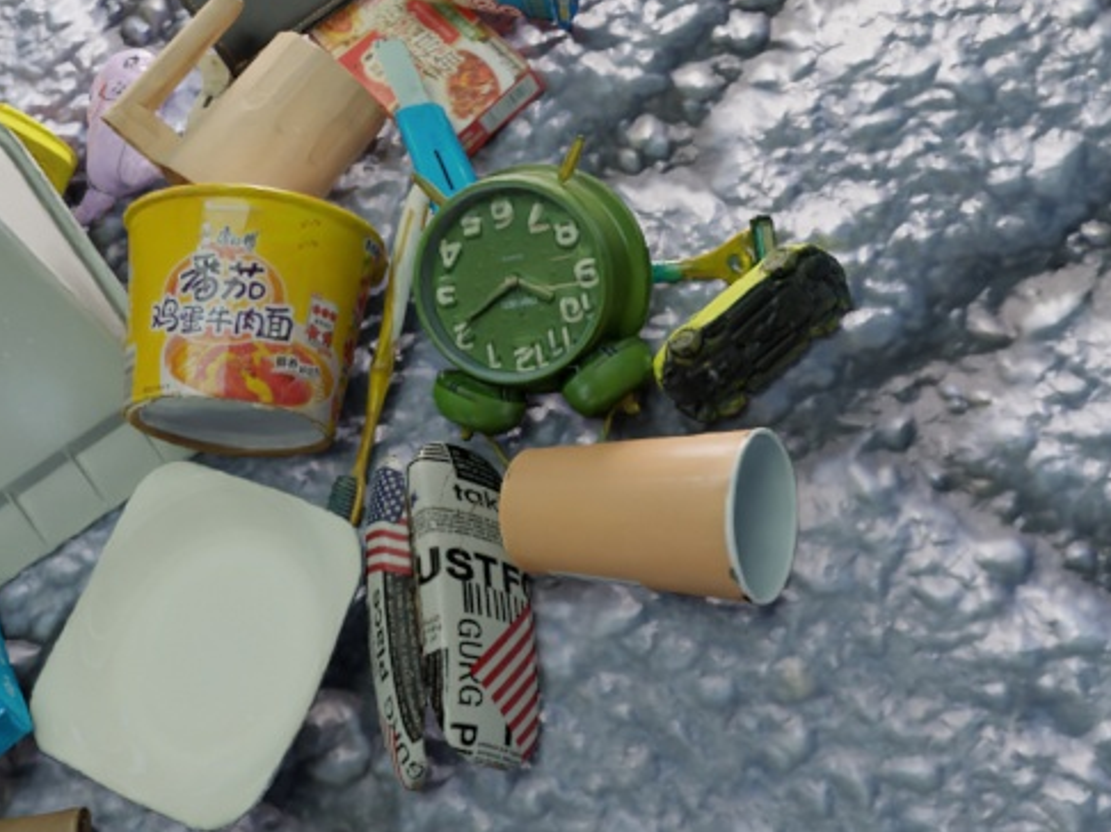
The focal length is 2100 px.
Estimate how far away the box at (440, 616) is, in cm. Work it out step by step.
Opposite edges: (427, 445), (475, 764)
Real span ≈ 15.3 cm
Apparent span = √((475 - 427)² + (764 - 445)²) = 323 px
Depth = focal length · real span / apparent span = 2100 · 15.3 / 323 = 99.5 cm
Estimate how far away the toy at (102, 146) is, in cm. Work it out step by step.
Opposite edges: (122, 48), (101, 219)
Real span ≈ 10.3 cm
Apparent span = √((122 - 101)² + (219 - 48)²) = 172 px
Depth = focal length · real span / apparent span = 2100 · 10.3 / 172 = 125.8 cm
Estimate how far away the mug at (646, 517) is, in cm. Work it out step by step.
Opposite edges: (497, 515), (797, 515)
Real span ≈ 13.8 cm
Apparent span = 797 - 497 = 300 px
Depth = focal length · real span / apparent span = 2100 · 13.8 / 300 = 96.6 cm
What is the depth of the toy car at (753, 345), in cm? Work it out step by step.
Opposite edges: (673, 403), (837, 259)
Real span ≈ 10.5 cm
Apparent span = √((837 - 673)² + (403 - 259)²) = 218 px
Depth = focal length · real span / apparent span = 2100 · 10.5 / 218 = 101.1 cm
